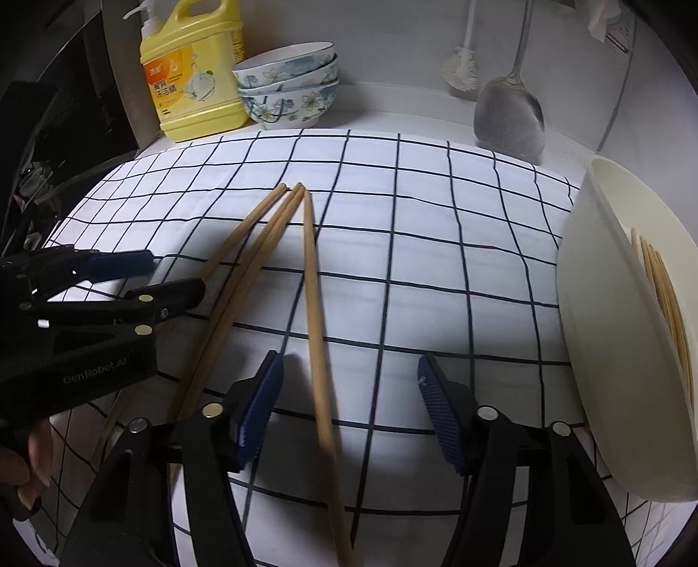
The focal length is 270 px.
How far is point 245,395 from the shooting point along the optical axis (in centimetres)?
7.8

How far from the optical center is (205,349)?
0.124 m

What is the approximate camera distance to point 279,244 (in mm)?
166

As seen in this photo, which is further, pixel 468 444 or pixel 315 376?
pixel 315 376

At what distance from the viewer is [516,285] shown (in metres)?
0.149

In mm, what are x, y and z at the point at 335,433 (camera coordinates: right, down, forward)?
(-6, 65, 104)

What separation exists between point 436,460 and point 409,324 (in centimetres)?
6.9

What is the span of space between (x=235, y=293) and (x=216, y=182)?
0.433 feet

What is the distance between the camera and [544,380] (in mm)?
113

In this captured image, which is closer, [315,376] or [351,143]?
[315,376]

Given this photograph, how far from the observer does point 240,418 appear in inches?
2.65

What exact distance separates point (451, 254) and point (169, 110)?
0.379m

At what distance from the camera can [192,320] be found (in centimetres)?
13.3

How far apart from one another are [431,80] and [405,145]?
0.165 m

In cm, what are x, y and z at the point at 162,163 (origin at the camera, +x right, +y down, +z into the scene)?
(-21.7, -14.4, 23.7)

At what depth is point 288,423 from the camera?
106 mm

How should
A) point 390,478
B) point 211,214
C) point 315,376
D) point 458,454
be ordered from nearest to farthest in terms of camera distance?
1. point 458,454
2. point 390,478
3. point 315,376
4. point 211,214
